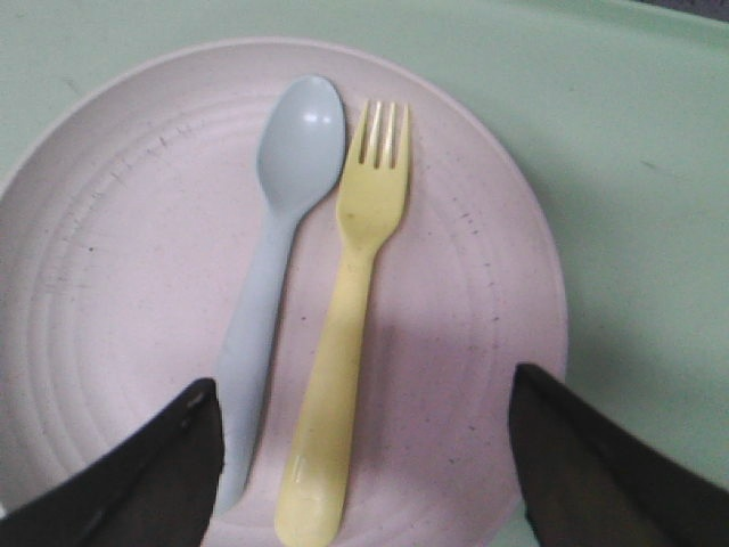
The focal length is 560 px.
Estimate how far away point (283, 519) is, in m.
0.191
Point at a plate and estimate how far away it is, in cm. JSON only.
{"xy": [130, 213], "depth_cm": 21.9}
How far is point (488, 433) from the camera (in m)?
0.194
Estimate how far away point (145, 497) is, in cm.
7.7
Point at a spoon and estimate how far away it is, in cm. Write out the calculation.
Pixel: (302, 141)
Endpoints: (230, 506), (316, 76)
Span in the image = √((316 - 230)² + (506 - 76)²) = 439 px
True span ≈ 15.9 cm
Distance from the camera = focal length × true span / span in the image = 560 × 15.9 / 439 = 20.3 cm
